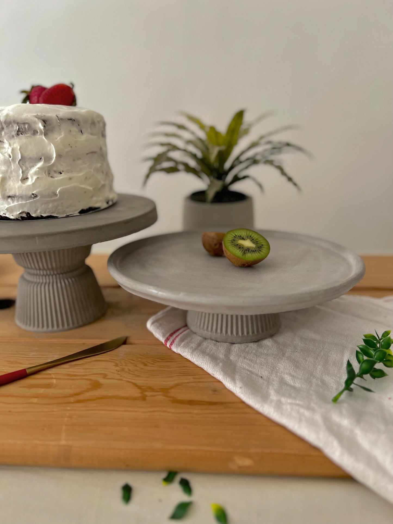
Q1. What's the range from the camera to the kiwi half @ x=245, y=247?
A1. 61.9 centimetres

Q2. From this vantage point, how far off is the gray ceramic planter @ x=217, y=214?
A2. 81.2 centimetres

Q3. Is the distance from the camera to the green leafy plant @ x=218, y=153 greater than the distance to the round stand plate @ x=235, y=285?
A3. yep

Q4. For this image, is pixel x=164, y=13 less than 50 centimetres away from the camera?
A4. nope

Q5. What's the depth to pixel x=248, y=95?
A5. 113.4 centimetres

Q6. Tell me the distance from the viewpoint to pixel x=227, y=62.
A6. 111.7 centimetres

